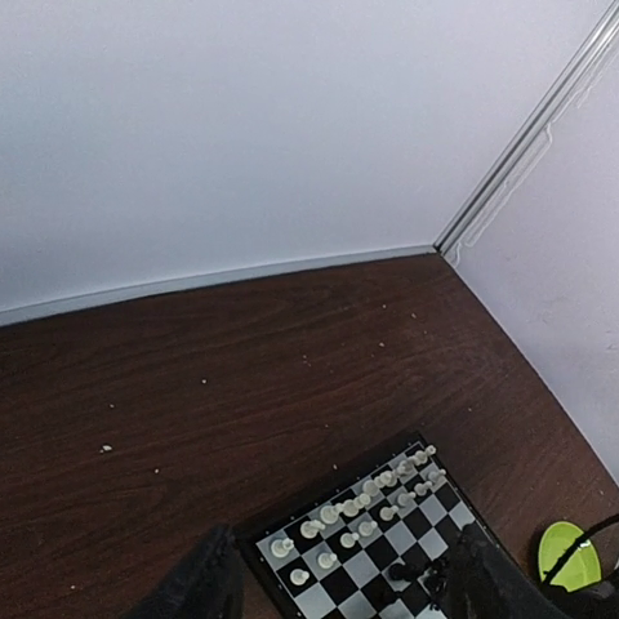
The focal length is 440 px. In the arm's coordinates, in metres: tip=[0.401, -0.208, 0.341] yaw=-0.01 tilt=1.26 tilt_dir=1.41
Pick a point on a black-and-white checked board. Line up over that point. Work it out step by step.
Black-and-white checked board: at (348, 589)
Where the gripper would land: below the picture
Error right in the picture: about 0.147 m
Error up in the picture: about 0.054 m
Picture right, in the arm's axes = (cos(yaw), sin(yaw)) = (cos(-0.01), sin(-0.01)) = (1.000, -0.010)
Picture up, in the arm's axes = (-sin(yaw), cos(yaw)) = (0.010, 1.000)
Move = error right * picture right + error up * picture up = 0.147 * (1.000, -0.010) + 0.054 * (0.010, 1.000) = (0.148, 0.053) m
Goal = tip + move = (0.401, -0.208) + (0.148, 0.053) = (0.549, -0.155) m
Distance to move = sqrt(0.148^2 + 0.053^2) = 0.157 m
Lined up before moving (within 0.02 m)? 0.157 >= 0.02, so no
